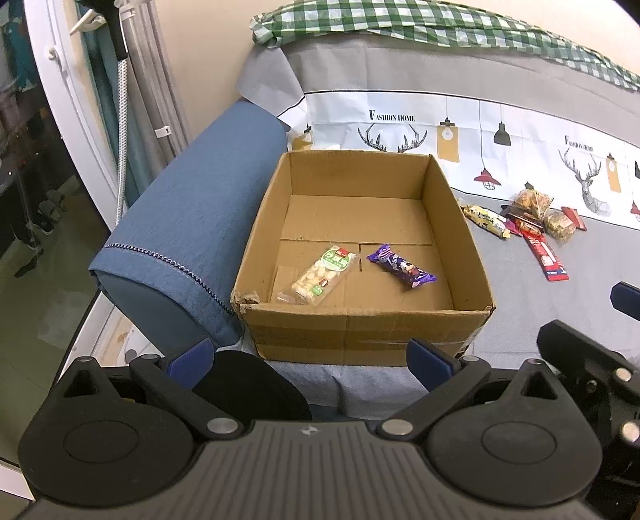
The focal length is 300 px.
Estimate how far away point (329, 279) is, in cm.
40.7
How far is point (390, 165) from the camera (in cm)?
51.3
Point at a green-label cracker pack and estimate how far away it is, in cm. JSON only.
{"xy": [318, 274], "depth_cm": 41.2}
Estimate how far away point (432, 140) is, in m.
0.691
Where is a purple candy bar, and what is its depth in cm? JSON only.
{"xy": [402, 270], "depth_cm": 40.6}
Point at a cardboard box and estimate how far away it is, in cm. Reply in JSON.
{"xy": [360, 332], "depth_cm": 30.9}
